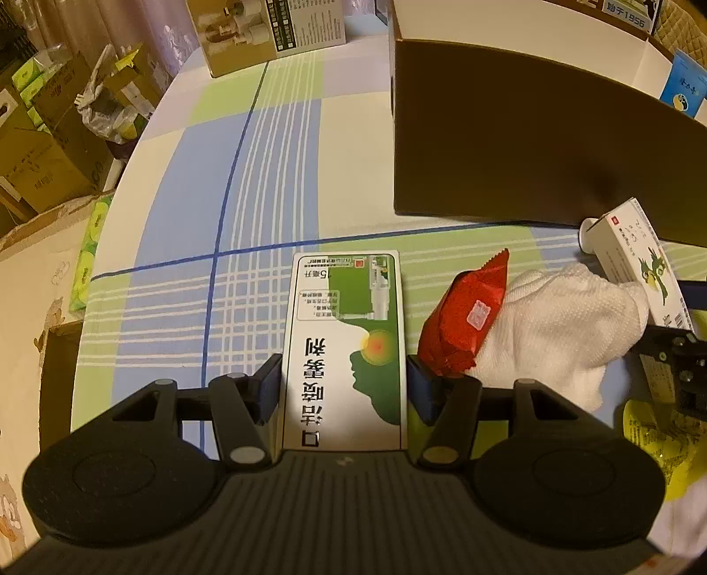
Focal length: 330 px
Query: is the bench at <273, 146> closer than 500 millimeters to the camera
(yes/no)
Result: Yes
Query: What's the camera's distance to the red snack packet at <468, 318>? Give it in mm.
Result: Close to 137 millimeters.
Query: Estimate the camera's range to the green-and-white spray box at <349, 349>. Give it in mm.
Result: Close to 137 millimeters.
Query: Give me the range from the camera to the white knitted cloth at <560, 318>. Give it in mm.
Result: Estimated at 123 millimeters.
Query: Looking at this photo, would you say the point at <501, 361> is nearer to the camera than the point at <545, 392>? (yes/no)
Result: No
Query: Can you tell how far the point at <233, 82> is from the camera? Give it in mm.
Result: Somewhere near 328 millimeters.
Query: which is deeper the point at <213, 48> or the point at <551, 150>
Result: The point at <213, 48> is deeper.
